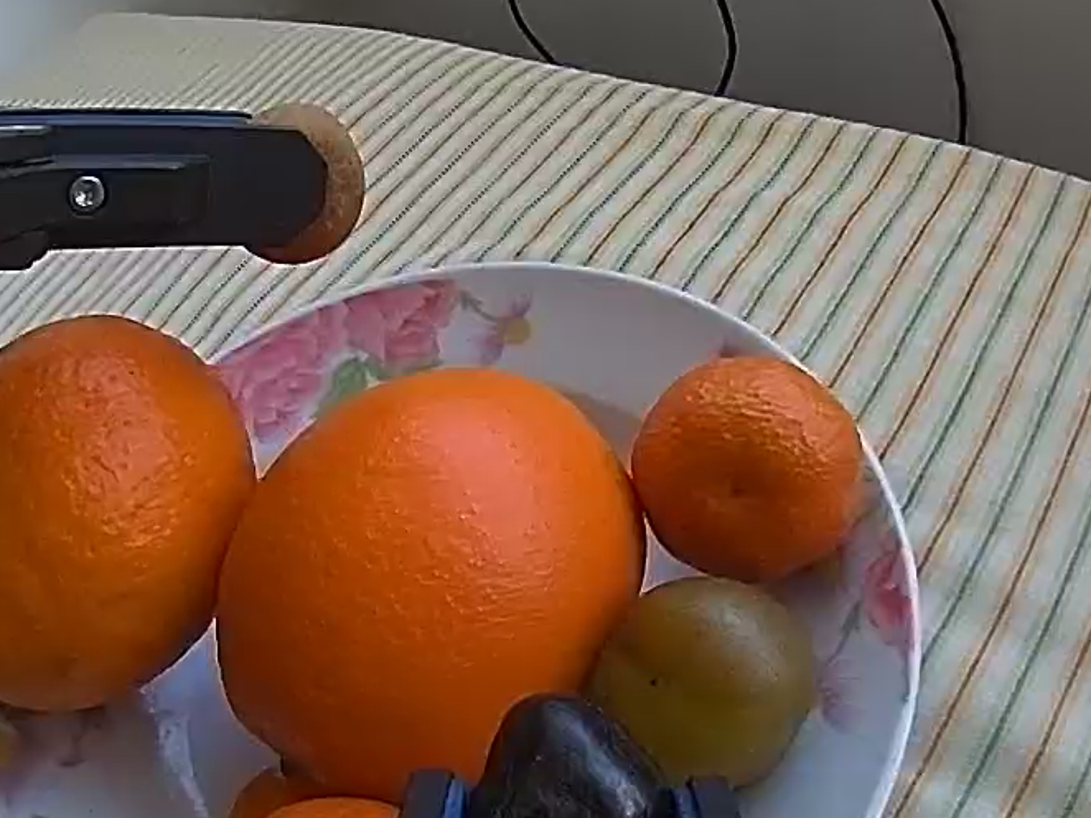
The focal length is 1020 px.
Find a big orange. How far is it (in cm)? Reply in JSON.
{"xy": [435, 558], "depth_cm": 14.2}
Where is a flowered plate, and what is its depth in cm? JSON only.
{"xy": [106, 803], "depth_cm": 17.9}
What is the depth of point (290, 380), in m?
0.23
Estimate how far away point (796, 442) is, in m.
0.15
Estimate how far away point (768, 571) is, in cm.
16.0
